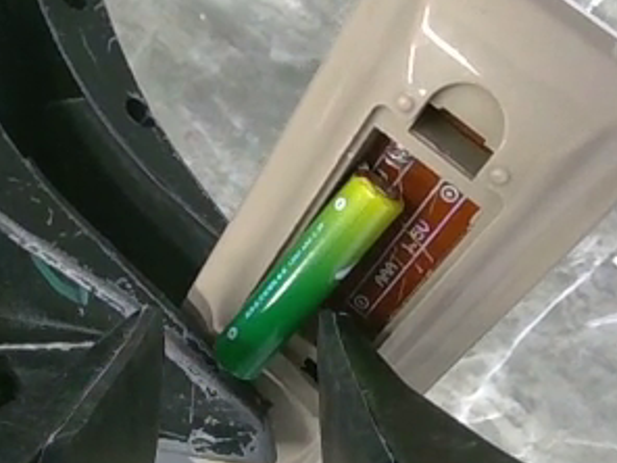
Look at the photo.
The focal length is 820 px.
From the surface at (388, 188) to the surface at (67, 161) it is 0.092 metres.
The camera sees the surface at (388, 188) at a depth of 0.135 metres.
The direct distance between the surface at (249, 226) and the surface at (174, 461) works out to 0.367 metres.
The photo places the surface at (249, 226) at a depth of 0.151 metres.
